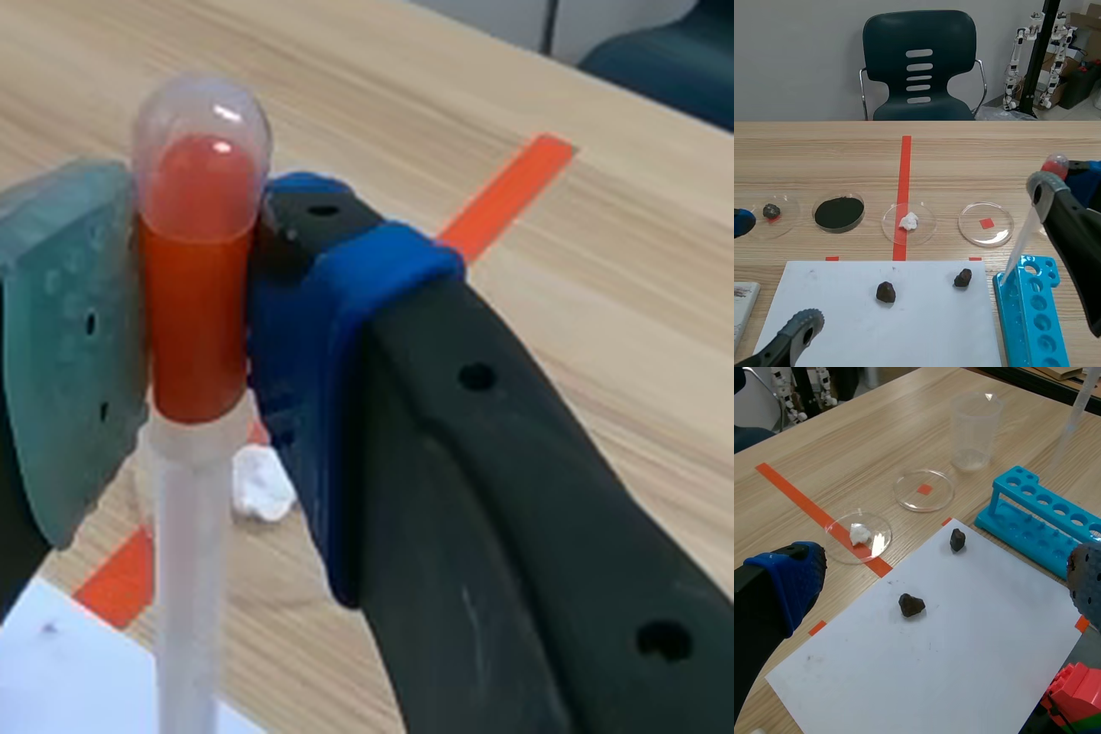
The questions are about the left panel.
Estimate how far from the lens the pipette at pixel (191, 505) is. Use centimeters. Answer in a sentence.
The range from the camera to the pipette at pixel (191, 505) is 12.8 cm.
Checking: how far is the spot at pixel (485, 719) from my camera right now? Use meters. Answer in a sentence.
From the lens, the spot at pixel (485, 719) is about 0.076 m away.
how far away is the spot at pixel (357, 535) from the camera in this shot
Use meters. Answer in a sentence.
The range from the camera to the spot at pixel (357, 535) is 0.104 m.
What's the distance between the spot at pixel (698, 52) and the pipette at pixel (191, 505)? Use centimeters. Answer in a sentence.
From the spot at pixel (698, 52) to the pipette at pixel (191, 505) it is 120.4 cm.
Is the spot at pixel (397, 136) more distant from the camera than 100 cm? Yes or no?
no
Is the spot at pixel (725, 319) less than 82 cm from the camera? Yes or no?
yes
